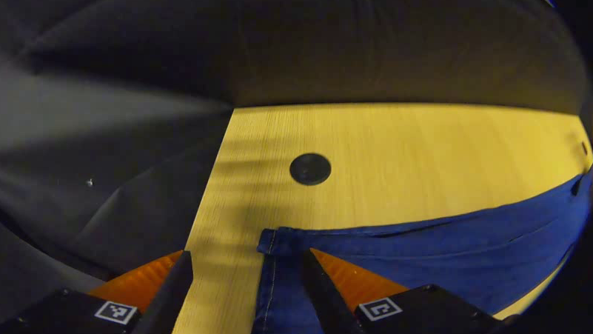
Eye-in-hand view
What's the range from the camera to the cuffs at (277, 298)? 19.5 centimeters
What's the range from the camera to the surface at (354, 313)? 7.7 centimeters
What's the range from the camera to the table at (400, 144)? 30.1 centimeters
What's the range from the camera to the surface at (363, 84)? 29.0 centimeters
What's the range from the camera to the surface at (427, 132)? 30.6 centimeters
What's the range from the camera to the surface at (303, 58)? 25.1 centimeters
